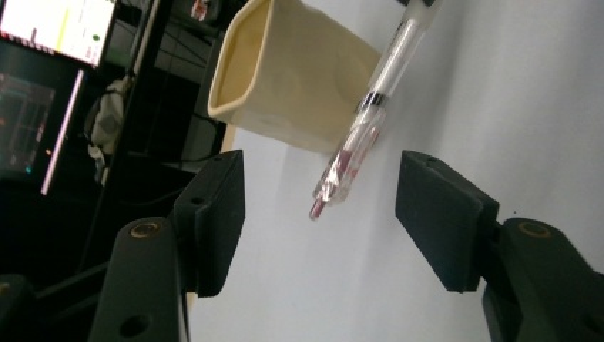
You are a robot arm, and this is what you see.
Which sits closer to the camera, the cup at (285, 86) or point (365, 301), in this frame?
The cup at (285, 86).
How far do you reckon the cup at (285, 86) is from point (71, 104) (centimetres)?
200.1 cm.
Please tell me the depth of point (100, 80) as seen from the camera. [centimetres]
181.1 cm.
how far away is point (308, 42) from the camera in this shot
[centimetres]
19.4 cm.
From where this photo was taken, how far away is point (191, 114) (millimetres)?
2013 mm.
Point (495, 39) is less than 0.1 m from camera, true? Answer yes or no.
No.
